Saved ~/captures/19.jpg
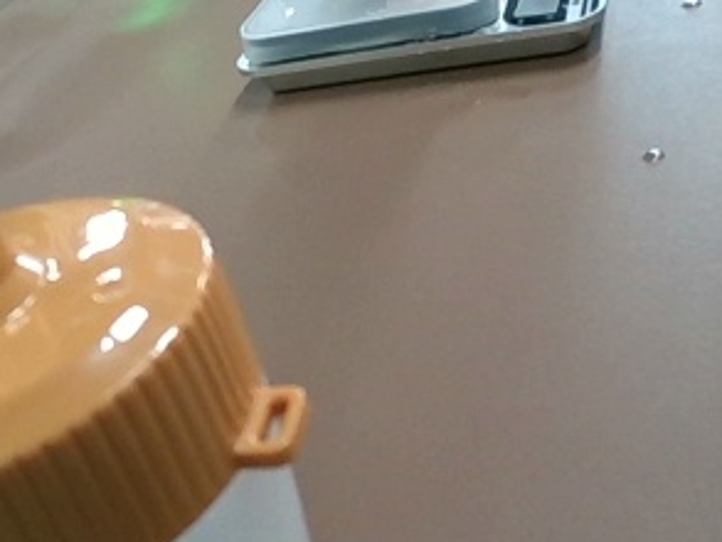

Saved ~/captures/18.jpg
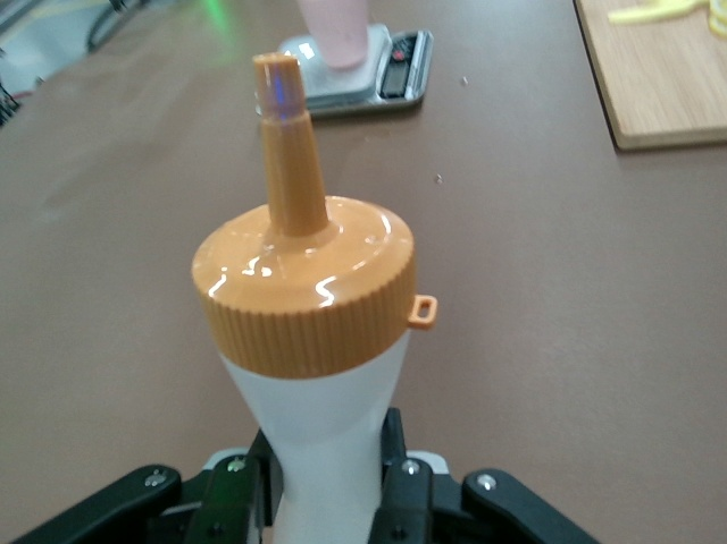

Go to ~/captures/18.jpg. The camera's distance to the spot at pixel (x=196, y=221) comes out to 0.466 metres.
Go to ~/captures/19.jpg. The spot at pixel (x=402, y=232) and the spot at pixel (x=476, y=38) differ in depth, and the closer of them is the spot at pixel (x=402, y=232).
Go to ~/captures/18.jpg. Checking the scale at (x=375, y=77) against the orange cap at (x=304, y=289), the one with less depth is the orange cap.
